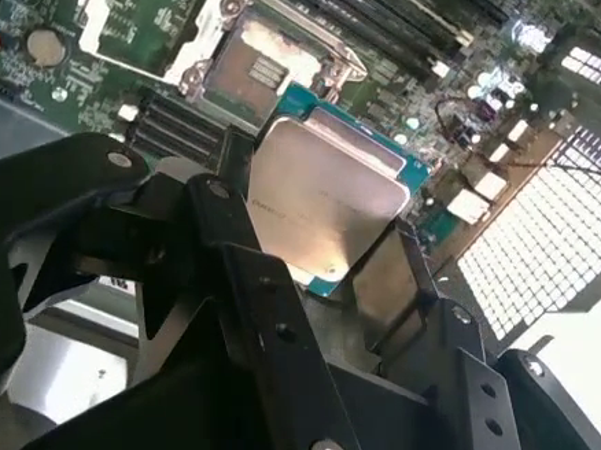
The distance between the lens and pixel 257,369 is 7.0 cm.
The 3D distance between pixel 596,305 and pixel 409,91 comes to 16.4 cm.
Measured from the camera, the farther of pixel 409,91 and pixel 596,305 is pixel 409,91.
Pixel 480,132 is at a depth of 34.7 cm.
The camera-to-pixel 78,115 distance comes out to 32.9 cm.
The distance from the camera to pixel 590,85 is 28.9 cm.
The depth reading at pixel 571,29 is 31.9 cm.
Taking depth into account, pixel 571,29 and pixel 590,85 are 5.1 cm apart.
